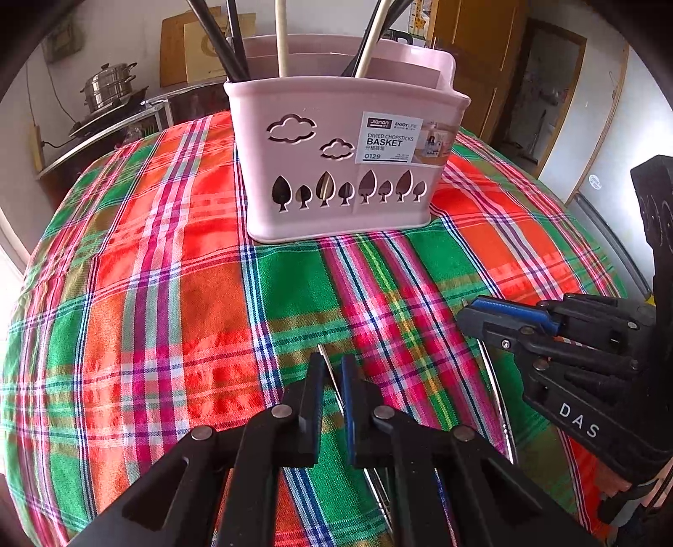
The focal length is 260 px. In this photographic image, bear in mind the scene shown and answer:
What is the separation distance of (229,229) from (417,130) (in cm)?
14.5

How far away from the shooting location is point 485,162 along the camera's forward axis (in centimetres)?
30.1

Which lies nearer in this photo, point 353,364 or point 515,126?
point 353,364

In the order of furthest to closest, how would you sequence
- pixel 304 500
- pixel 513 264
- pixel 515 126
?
pixel 515 126 > pixel 513 264 > pixel 304 500

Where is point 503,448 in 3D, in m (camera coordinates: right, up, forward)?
(0.096, -0.086, 0.102)

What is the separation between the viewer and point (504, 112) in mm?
1934

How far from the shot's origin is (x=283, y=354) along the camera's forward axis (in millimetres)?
128

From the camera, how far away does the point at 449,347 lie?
0.137 m

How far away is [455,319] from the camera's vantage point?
0.486 feet

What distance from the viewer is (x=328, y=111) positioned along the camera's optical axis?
11.0 cm

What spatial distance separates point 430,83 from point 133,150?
0.442 metres

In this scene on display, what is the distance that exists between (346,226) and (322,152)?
0.200ft

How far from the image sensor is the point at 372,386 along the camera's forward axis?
0.095m

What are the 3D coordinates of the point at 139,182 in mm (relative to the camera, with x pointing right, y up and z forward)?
(-233, 134, 223)

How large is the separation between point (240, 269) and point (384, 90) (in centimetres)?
13.5

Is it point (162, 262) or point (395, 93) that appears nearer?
point (395, 93)

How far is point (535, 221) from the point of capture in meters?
0.222

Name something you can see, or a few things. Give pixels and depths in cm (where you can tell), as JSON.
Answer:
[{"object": "plaid cloth", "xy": [168, 294], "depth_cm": 14.0}, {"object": "thin metal utensil", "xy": [330, 368]}]
